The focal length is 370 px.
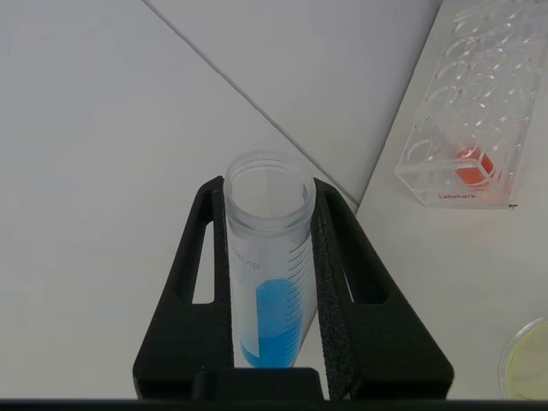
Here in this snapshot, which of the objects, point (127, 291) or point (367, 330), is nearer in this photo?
point (367, 330)

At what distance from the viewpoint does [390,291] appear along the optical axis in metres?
0.082

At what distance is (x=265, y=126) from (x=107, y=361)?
0.288 meters

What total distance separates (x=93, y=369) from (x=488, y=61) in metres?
0.488

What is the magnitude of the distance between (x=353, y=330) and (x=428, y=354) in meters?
0.013

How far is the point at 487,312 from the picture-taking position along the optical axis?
343mm

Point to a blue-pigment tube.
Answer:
[269, 262]

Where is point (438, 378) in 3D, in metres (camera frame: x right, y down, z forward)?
(0.027, 0.029, 0.065)

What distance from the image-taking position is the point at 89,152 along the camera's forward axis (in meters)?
0.303

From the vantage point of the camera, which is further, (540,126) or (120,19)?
(540,126)

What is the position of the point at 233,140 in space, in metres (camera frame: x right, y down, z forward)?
(-0.044, -0.070, 0.396)

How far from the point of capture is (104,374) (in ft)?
1.009

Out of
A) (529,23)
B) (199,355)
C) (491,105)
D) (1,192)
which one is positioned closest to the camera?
(199,355)

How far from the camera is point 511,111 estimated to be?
398 mm

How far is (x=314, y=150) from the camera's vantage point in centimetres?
47.4

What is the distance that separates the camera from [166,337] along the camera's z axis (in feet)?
0.229

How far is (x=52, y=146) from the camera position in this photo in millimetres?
285

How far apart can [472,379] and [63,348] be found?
0.342 metres
